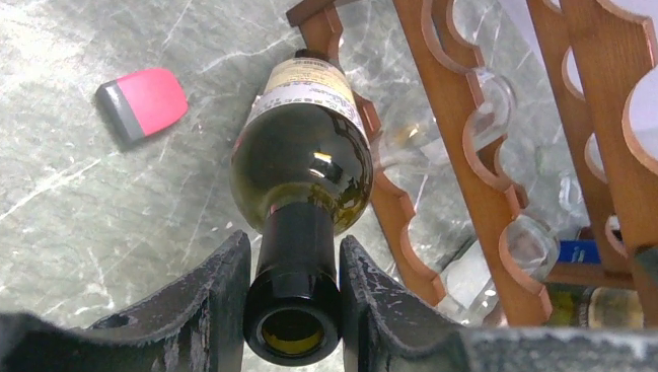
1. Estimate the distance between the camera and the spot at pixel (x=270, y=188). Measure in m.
0.189 m.
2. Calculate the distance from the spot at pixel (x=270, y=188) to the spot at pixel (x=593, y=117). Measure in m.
0.209 m.
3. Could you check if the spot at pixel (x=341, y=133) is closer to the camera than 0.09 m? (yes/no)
No.
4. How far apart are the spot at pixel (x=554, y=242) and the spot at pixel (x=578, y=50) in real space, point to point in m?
0.322 m.
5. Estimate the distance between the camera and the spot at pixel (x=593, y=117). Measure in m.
0.271 m.
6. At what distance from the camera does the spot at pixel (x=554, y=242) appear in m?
0.520 m.
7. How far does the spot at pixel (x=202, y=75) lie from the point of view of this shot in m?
0.355 m.
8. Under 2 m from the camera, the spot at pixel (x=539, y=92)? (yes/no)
Yes.
